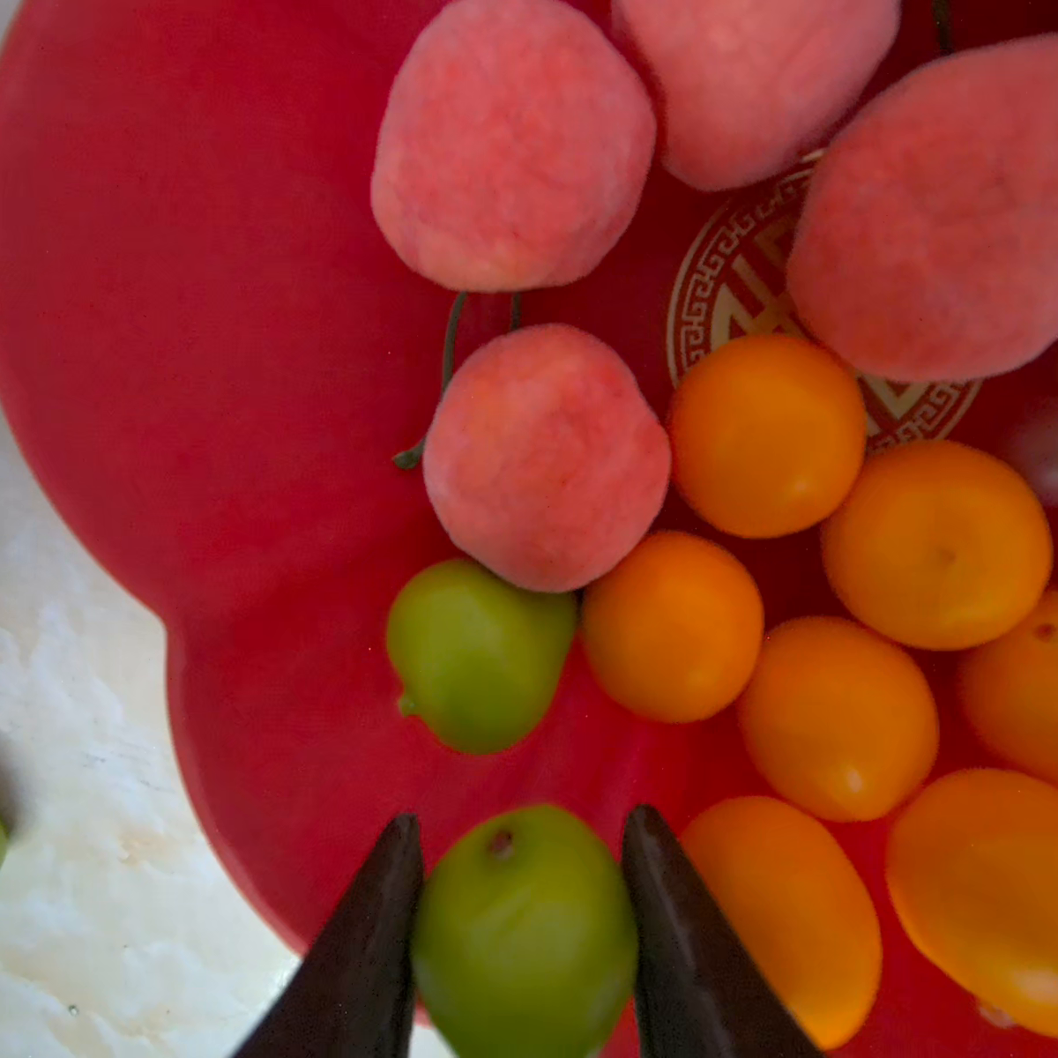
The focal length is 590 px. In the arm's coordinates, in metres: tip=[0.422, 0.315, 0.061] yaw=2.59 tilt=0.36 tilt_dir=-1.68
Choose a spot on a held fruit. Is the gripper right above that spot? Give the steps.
Held fruit: at (524, 944)
Spot straight below the gripper: (519, 844)
Error right in the image: about 0.004 m
Error up in the image: about 0.001 m
Image right, in the arm's axes = (cos(yaw), sin(yaw)) = (cos(2.59), sin(2.59)) = (-0.852, 0.524)
Image up, in the arm's axes = (-sin(yaw), cos(yaw)) = (-0.524, -0.852)
Move = error right * image right + error up * image up = 0.004 * (-0.852, 0.524) + 0.001 * (-0.524, -0.852) = (-0.004, 0.001) m
Goal = tip + move = (0.422, 0.315) + (-0.004, 0.001) = (0.418, 0.316) m
Distance to move = sqrt((-0.004)^2 + 0.001^2) = 0.004 m
Lined up (within 0.02 m)? 0.004 < 0.02, so yes
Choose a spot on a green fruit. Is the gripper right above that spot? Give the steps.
Green fruit: at (477, 655)
Spot straight below the gripper: (519, 844)
Error right in the image: about -0.007 m
Error up in the image: about 0.027 m
Image right, in the arm's axes = (cos(yaw), sin(yaw)) = (cos(2.59), sin(2.59)) = (-0.852, 0.524)
Image up, in the arm's axes = (-sin(yaw), cos(yaw)) = (-0.524, -0.852)
Move = error right * image right + error up * image up = -0.007 * (-0.852, 0.524) + 0.027 * (-0.524, -0.852) = (-0.008, -0.027) m
Goal = tip + move = (0.422, 0.315) + (-0.008, -0.027) = (0.414, 0.288) m
Distance to move = sqrt((-0.008)^2 + (-0.027)^2) = 0.028 m
Lined up (within 0.02 m)? 0.028 >= 0.02, so no
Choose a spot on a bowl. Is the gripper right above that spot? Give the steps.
Bowl: at (137, 367)
Spot straight below the gripper: (519, 844)
Error right in the image: about -0.059 m
Error up in the image: about 0.071 m
Image right, in the arm's axes = (cos(yaw), sin(yaw)) = (cos(2.59), sin(2.59)) = (-0.852, 0.524)
Image up, in the arm's axes = (-sin(yaw), cos(yaw)) = (-0.524, -0.852)
Move = error right * image right + error up * image up = -0.059 * (-0.852, 0.524) + 0.071 * (-0.524, -0.852) = (0.013, -0.091) m
Goal = tip + move = (0.422, 0.315) + (0.013, -0.091) = (0.435, 0.224) m
Distance to move = sqrt(0.013^2 + (-0.091)^2) = 0.092 m
Lined up (within 0.02 m)? 0.092 >= 0.02, so no
